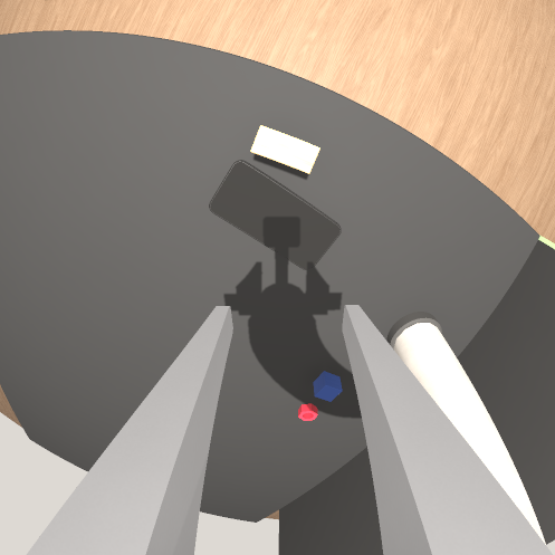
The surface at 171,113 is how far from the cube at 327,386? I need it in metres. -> 0.441
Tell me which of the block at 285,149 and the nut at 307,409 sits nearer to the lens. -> block
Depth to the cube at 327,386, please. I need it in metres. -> 0.427
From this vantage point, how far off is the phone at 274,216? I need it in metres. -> 0.330
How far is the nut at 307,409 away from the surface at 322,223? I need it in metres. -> 0.341
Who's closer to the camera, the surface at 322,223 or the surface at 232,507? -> surface at 322,223
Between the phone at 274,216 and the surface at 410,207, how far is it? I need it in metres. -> 0.170
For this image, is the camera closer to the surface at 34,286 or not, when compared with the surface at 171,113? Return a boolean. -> false
